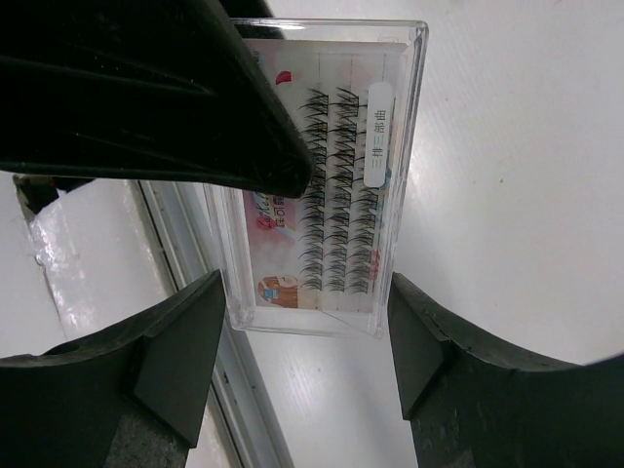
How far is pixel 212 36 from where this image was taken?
0.081m

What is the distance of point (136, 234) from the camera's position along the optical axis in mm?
408

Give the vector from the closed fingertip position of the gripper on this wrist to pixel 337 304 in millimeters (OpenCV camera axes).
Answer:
(13, 11, 7)

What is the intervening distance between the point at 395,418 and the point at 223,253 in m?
0.299

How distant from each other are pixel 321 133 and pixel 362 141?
1.2cm

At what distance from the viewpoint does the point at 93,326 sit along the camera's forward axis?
1.391ft

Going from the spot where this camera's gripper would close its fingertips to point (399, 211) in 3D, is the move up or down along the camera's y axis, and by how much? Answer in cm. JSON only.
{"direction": "up", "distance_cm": 2.6}

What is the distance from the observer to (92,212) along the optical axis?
41.9 centimetres

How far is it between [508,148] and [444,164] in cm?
5.6

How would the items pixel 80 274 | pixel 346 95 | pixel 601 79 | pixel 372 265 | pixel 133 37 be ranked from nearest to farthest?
pixel 133 37 → pixel 346 95 → pixel 372 265 → pixel 601 79 → pixel 80 274

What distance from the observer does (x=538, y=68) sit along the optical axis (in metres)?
0.329

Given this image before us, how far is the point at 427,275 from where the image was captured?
354 mm

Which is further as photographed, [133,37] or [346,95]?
[346,95]

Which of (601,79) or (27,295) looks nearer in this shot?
(601,79)

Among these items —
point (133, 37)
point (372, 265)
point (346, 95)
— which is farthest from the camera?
point (372, 265)

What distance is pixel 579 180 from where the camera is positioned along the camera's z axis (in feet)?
1.067

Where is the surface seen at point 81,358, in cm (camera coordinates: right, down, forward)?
(-4.0, 2.1, 6.3)

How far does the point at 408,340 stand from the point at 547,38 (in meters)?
0.340

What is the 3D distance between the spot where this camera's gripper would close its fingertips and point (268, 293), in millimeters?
18

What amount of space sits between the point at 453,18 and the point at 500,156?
13.3 cm

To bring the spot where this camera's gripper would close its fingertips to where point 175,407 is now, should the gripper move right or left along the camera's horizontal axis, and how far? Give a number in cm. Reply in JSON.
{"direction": "left", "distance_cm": 3.0}

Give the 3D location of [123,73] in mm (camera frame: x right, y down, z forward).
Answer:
(-44, -35, 84)

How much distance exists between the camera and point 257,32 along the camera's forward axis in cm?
9.9

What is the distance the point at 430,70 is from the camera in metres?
0.348

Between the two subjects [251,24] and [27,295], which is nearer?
[251,24]

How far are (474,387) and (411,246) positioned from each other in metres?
0.299

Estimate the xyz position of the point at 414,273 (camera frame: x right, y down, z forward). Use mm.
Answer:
(88, 39, 356)
